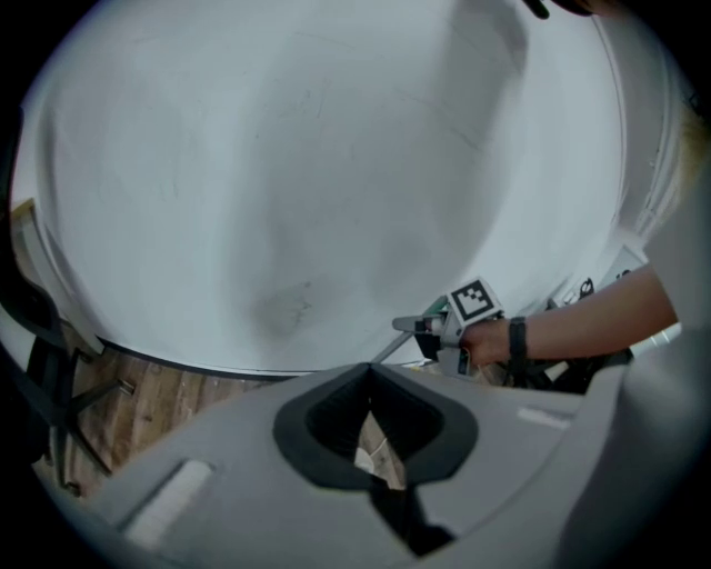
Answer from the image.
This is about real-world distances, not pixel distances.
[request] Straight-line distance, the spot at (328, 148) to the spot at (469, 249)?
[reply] 41.4 centimeters.
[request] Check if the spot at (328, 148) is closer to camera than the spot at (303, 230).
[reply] Yes.
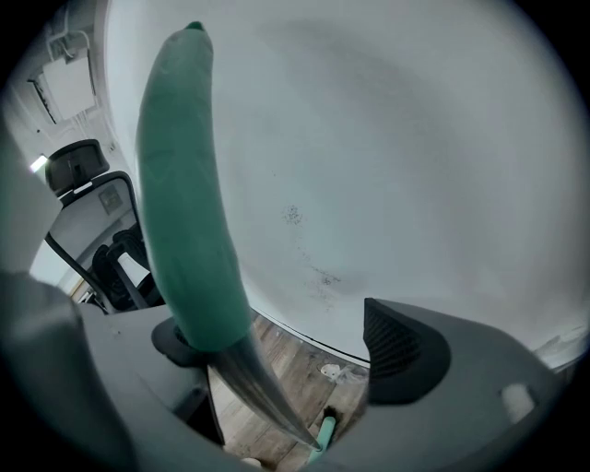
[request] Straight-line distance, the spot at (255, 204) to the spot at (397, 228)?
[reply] 10.9 centimeters.
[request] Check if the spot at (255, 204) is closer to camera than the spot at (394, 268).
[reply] No.
